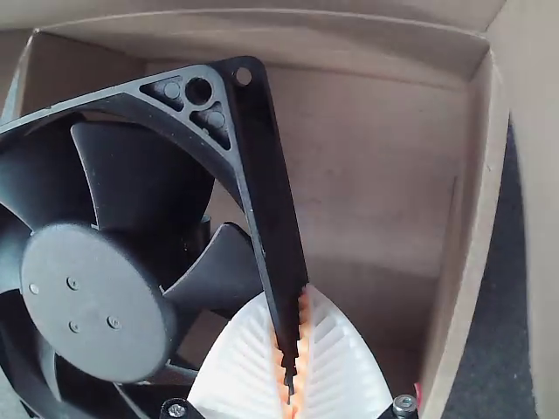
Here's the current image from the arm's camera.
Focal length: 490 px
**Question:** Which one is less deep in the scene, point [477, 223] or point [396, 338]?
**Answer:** point [477, 223]

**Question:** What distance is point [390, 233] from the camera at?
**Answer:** approximately 21.4 centimetres

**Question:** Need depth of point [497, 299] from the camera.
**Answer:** approximately 20.3 centimetres

